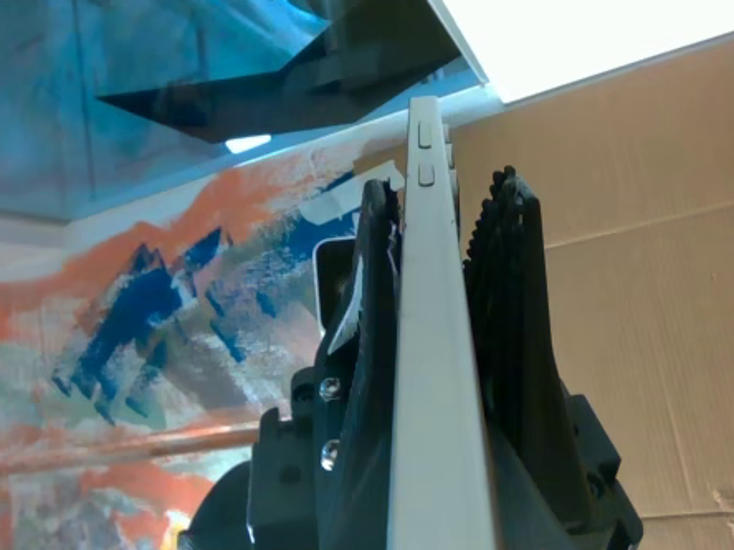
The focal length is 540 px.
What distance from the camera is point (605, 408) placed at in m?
0.685

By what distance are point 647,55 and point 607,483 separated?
28.08 inches

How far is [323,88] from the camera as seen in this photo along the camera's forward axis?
0.839 m

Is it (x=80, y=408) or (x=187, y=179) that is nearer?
(x=187, y=179)

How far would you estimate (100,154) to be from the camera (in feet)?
3.522

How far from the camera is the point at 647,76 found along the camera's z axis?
0.679 meters

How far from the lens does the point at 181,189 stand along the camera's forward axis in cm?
102.3

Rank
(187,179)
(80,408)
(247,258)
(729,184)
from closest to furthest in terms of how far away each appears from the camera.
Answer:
1. (729,184)
2. (247,258)
3. (187,179)
4. (80,408)

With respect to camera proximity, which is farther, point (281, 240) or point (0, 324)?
point (0, 324)

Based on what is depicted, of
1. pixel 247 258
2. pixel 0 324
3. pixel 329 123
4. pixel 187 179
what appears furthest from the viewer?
pixel 0 324

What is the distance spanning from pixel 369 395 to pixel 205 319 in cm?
93.5

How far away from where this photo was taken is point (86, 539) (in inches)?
43.11

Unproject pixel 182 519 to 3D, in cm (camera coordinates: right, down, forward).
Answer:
(-32.5, 43.6, 99.2)

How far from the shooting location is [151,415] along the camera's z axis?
3.385ft

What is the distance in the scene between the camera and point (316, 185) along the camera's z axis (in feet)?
2.948

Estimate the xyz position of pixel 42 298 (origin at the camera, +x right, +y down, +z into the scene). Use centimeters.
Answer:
(-66.4, 4.8, 117.8)

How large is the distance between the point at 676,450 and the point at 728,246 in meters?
0.268

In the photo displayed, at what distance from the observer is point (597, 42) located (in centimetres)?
64.0

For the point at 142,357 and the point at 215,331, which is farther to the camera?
the point at 142,357

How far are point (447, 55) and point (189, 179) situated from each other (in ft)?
1.736

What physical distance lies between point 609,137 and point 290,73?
1.527 feet

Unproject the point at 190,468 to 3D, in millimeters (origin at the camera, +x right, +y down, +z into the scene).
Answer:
(-309, 343, 987)

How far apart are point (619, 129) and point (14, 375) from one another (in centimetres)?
125.8
